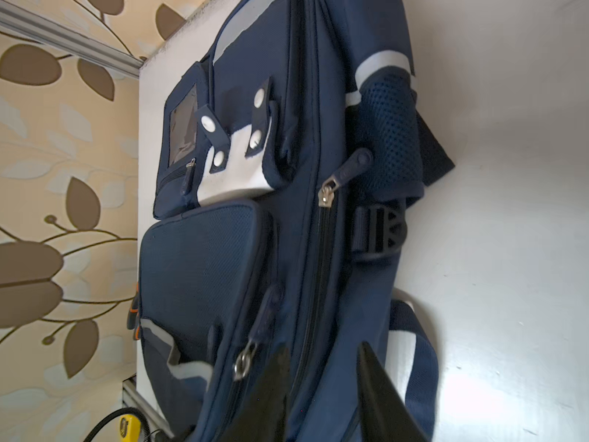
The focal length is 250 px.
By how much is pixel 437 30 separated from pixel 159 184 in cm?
34.2

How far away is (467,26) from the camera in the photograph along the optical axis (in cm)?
17.3

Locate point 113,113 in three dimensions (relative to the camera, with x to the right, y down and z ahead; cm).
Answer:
(-44.6, -24.8, 65.8)

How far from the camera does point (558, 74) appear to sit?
0.461 feet

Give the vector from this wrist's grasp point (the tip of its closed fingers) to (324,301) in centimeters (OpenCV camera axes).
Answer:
(1.0, -0.2, 6.1)

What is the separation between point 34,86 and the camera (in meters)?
0.561

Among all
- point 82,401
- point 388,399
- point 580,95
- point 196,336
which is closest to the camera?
point 388,399

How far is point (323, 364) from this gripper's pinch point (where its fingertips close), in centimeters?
7.8

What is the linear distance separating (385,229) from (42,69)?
78.0 cm

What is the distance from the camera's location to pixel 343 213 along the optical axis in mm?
152

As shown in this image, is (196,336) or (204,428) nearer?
(204,428)

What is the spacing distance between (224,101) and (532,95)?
0.813ft

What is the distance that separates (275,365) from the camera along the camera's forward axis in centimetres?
8.1

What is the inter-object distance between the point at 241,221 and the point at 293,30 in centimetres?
13.4

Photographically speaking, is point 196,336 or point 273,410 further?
point 196,336

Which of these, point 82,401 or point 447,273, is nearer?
point 447,273

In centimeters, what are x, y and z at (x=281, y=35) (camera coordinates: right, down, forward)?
(-0.9, -13.2, 18.8)

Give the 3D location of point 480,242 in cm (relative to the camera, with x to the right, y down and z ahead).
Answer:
(13.4, 1.5, 16.6)

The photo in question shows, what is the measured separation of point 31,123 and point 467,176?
2.571ft

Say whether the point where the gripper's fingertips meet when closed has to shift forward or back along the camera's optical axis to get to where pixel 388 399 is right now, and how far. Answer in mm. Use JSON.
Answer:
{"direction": "back", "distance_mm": 30}

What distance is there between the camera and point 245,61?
0.747ft

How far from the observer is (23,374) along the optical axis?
565 mm

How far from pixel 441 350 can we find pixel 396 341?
34mm

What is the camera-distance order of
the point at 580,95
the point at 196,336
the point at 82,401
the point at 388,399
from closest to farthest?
the point at 388,399 → the point at 580,95 → the point at 196,336 → the point at 82,401

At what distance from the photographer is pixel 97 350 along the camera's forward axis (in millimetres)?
651

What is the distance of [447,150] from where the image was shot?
18.1 cm

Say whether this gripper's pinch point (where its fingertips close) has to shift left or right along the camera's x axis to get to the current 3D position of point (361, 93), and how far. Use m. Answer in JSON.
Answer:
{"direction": "right", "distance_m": 0.032}
